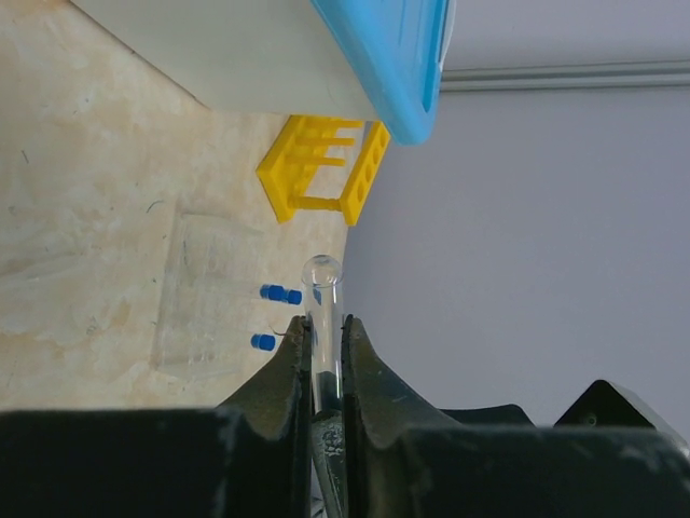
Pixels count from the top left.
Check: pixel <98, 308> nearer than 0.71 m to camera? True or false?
True
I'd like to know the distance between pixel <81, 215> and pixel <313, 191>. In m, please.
About 0.35 m
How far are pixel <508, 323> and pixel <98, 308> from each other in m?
About 0.59 m
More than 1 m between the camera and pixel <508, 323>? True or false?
False
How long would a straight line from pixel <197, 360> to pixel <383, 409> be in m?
About 0.38 m
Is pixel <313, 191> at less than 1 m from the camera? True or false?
True
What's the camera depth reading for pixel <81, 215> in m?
About 0.29 m
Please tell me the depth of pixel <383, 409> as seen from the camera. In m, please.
About 0.07 m
